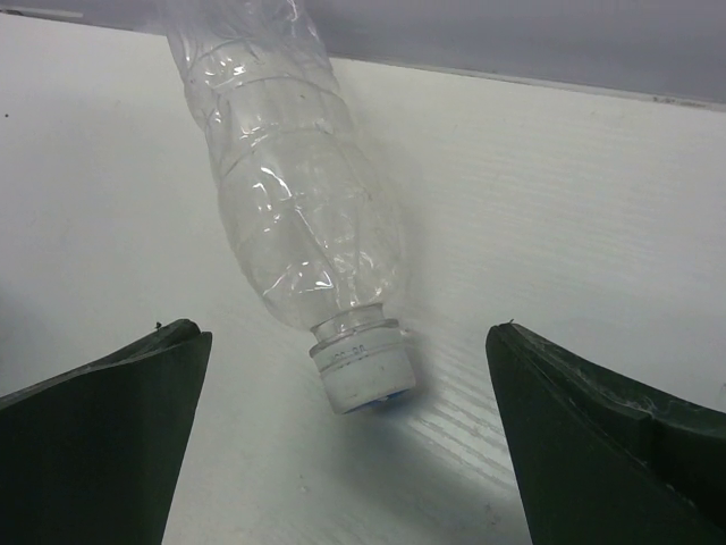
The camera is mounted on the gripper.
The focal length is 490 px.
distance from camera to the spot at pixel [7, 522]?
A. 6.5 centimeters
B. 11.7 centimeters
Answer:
A
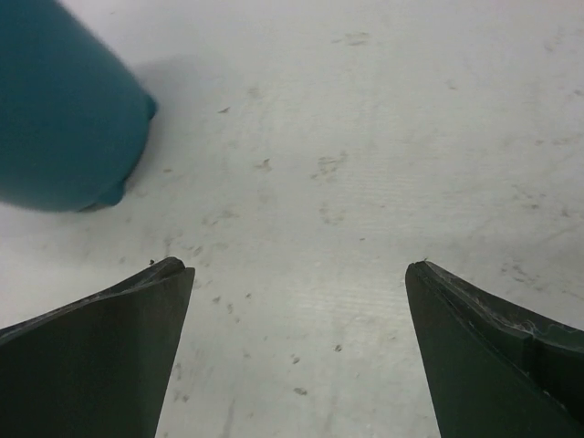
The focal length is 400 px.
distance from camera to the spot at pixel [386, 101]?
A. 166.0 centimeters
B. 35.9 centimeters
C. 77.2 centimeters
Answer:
B
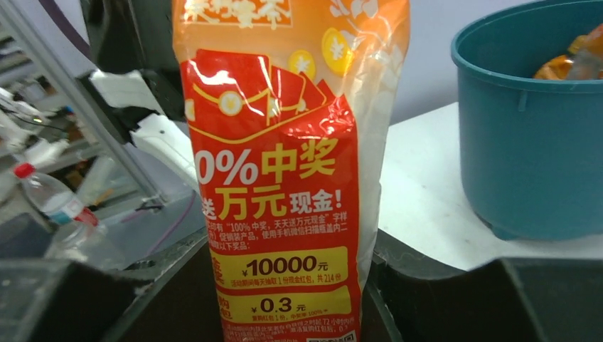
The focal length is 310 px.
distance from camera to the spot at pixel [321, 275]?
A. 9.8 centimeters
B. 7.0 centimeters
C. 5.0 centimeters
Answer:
B
